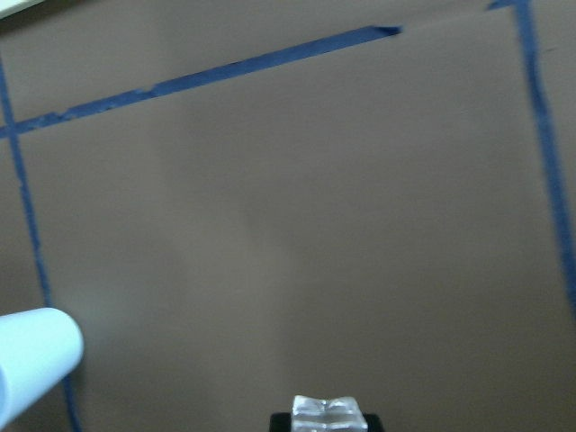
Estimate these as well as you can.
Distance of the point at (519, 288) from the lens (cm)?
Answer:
27.1 cm
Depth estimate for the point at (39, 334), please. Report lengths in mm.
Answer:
303 mm
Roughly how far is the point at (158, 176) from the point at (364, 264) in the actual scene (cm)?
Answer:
16.9 cm
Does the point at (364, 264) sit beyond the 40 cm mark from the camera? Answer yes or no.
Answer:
no
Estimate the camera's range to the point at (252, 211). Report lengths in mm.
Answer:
307 mm
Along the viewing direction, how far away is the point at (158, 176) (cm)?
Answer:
32.2 cm
